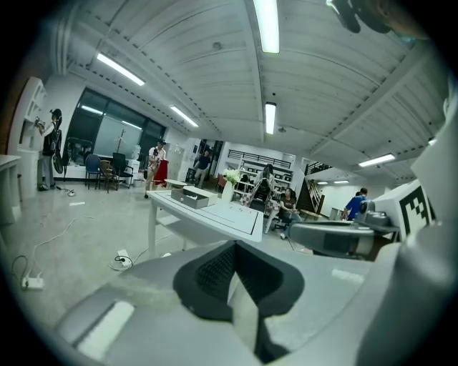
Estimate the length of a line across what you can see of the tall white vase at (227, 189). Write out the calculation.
Real size ≈ 16.2 cm
Endpoints: (225, 201), (230, 182)
Size in pixels = √((230 - 225)² + (201 - 182)²) = 20 px
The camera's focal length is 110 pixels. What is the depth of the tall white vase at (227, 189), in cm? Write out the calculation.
Distance = focal length · real size / size in pixels = 110 · 16.2 / 20 = 89.1 cm
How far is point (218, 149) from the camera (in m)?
4.588
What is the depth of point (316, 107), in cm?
143.9
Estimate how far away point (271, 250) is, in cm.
8.0
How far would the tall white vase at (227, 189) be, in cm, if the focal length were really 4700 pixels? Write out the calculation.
Distance = focal length · real size / size in pixels = 4700 · 16.2 / 20 = 3807.0 cm
